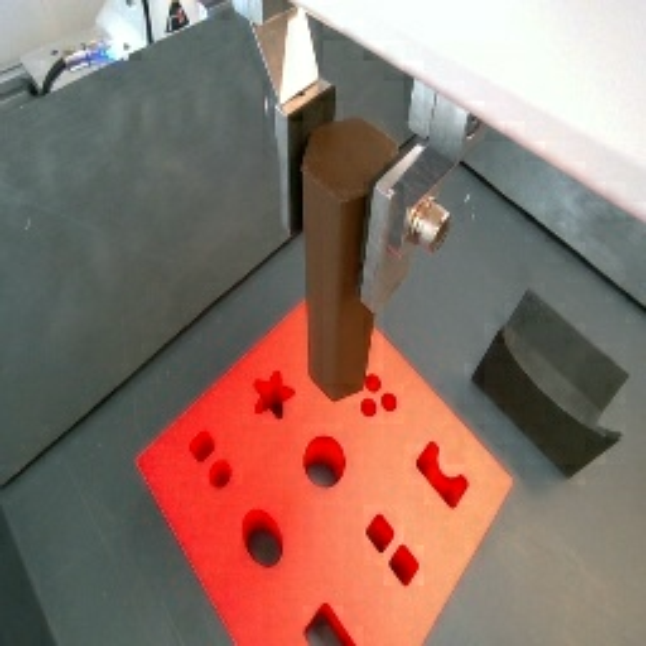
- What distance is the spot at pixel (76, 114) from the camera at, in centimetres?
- It's roughly 36.0 centimetres from the lens.
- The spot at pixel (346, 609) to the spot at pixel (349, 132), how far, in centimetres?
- That's roughly 25.5 centimetres.
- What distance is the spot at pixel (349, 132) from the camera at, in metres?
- 0.137 metres.
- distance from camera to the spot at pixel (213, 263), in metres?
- Roughly 0.446 metres from the viewpoint.
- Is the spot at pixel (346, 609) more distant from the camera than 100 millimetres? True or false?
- True
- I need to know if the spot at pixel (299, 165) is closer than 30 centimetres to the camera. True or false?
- True
